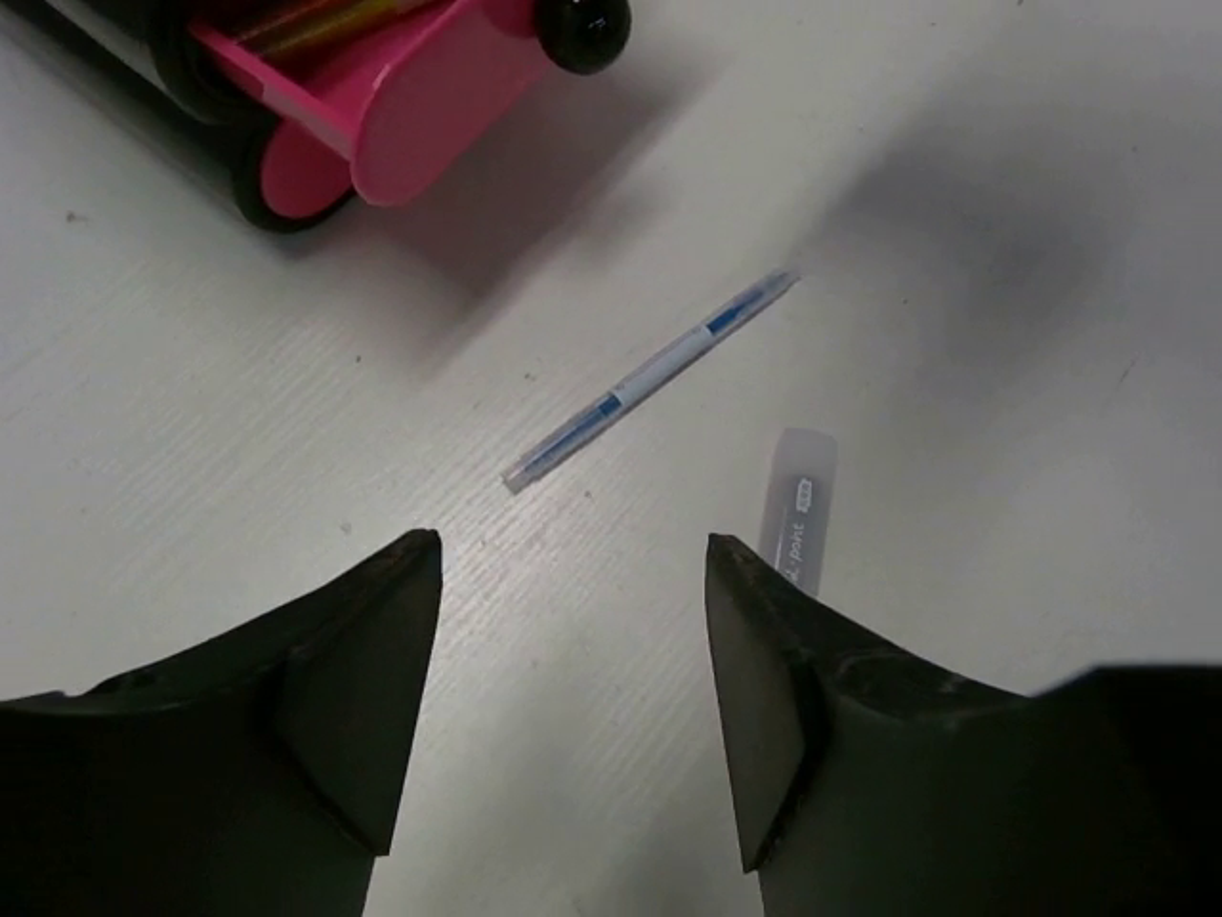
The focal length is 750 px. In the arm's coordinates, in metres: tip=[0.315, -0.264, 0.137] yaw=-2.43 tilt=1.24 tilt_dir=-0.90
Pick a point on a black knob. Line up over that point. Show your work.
Black knob: at (583, 33)
Spot straight below the gripper: (551, 635)
Offset right in the image ≈ 0.003 m
Offset up in the image ≈ 0.169 m
Image right, in the arm's axes = (cos(yaw), sin(yaw)) = (cos(-2.43), sin(-2.43)) = (-0.757, -0.653)
Image up, in the arm's axes = (-sin(yaw), cos(yaw)) = (0.653, -0.757)
Move = offset right × image right + offset up × image up = 0.003 × (-0.757, -0.653) + 0.169 × (0.653, -0.757) = (0.108, -0.130) m
Goal = tip + move = (0.315, -0.264) + (0.108, -0.130) = (0.423, -0.394) m
Distance to move = √(0.108² + (-0.130)²) = 0.169 m
Lined up already (within 0.02 m)? 0.169 ≥ 0.02, so no
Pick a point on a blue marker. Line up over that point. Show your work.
Blue marker: at (587, 425)
Spot straight below the gripper: (551, 635)
Offset right in the image ≈ 0.011 m
Offset up in the image ≈ 0.077 m
Image right, in the arm's axes = (cos(yaw), sin(yaw)) = (cos(-2.43), sin(-2.43)) = (-0.757, -0.653)
Image up, in the arm's axes = (-sin(yaw), cos(yaw)) = (0.653, -0.757)
Move = offset right × image right + offset up × image up = 0.011 × (-0.757, -0.653) + 0.077 × (0.653, -0.757) = (0.042, -0.065) m
Goal = tip + move = (0.315, -0.264) + (0.042, -0.065) = (0.357, -0.329) m
Distance to move = √(0.042² + (-0.065)²) = 0.077 m
Lined up already (within 0.02 m)? 0.077 ≥ 0.02, so no
